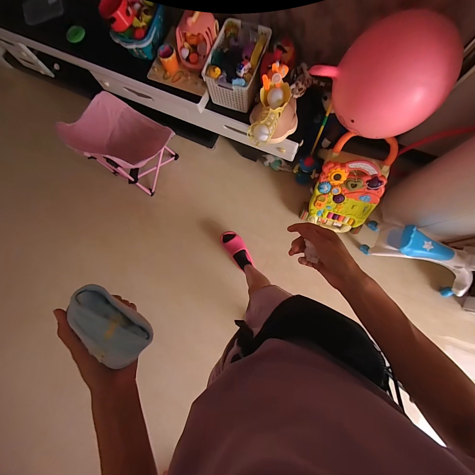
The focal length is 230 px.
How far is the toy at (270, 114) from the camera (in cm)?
89.4
